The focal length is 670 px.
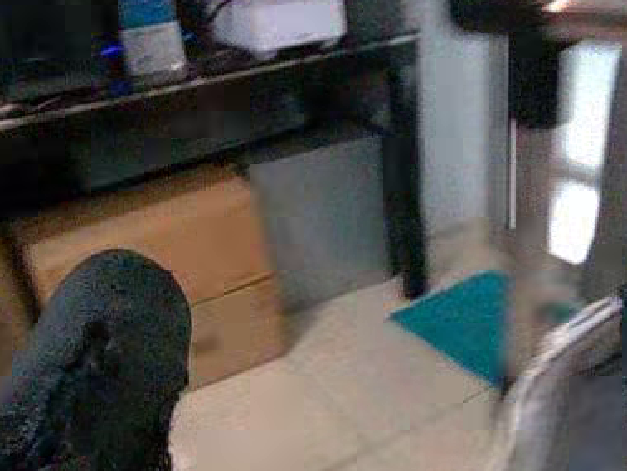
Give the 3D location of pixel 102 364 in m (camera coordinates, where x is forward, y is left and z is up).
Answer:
(0.075, 0.023, -0.014)

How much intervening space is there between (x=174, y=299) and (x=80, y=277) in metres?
0.01

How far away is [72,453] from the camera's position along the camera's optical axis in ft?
0.22

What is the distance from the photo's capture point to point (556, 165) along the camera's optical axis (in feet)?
0.93

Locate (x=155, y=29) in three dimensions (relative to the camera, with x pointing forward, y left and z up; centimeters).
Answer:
(128.4, 29.7, 39.0)

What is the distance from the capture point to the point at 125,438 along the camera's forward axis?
0.259 ft

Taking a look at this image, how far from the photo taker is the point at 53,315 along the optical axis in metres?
0.08

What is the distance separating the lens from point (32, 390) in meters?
0.07

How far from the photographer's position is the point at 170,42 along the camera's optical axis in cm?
129.9

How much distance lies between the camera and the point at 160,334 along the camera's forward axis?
8.9cm

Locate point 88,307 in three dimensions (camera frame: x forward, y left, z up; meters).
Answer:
(0.080, 0.026, -0.008)

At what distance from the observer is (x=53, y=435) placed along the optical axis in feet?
0.21

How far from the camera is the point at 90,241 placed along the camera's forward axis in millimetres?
1262
